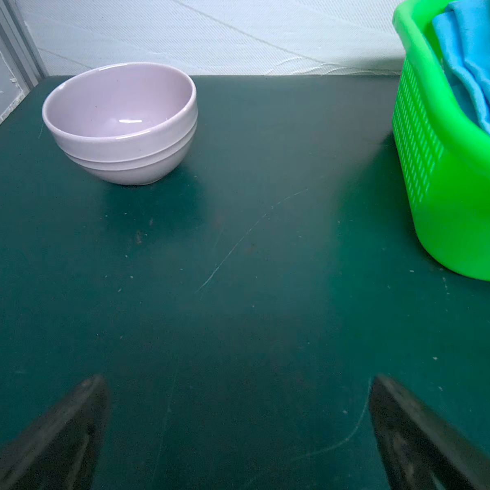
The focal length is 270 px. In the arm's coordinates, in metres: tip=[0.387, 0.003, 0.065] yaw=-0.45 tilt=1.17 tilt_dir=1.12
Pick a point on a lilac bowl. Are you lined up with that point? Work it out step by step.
Lilac bowl: pixel (124, 123)
Where the gripper would land if it went straight down: (241, 423)
Offset right in the picture: about -0.114 m
Offset up in the picture: about 0.228 m
Picture right, in the arm's axes = (cos(yaw), sin(yaw)) = (cos(-0.45), sin(-0.45)) = (0.900, -0.435)
Picture up, in the arm's axes = (-sin(yaw), cos(yaw)) = (0.435, 0.900)
Move = offset right * picture right + offset up * picture up = -0.114 * (0.900, -0.435) + 0.228 * (0.435, 0.900) = (-0.003, 0.255) m
New position = tip + move = (0.387, 0.003) + (-0.003, 0.255) = (0.384, 0.258) m
Length of the move = sqrt((-0.003)^2 + 0.255^2) = 0.255 m
Lined up (within 0.02 m)? 0.255 >= 0.02, so no
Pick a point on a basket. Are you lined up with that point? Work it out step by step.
Basket: pixel (488, 221)
Where the gripper would land if it went straight down: (241, 423)
Offset right in the picture: about 0.131 m
Offset up in the picture: about 0.078 m
Picture right, in the arm's axes = (cos(yaw), sin(yaw)) = (cos(-0.45), sin(-0.45)) = (0.900, -0.435)
Picture up, in the arm's axes = (-sin(yaw), cos(yaw)) = (0.435, 0.900)
Move = offset right * picture right + offset up * picture up = 0.131 * (0.900, -0.435) + 0.078 * (0.435, 0.900) = (0.152, 0.013) m
New position = tip + move = (0.387, 0.003) + (0.152, 0.013) = (0.539, 0.016) m
Length of the move = sqrt(0.152^2 + 0.013^2) = 0.153 m
Lined up (within 0.02 m)? 0.153 >= 0.02, so no
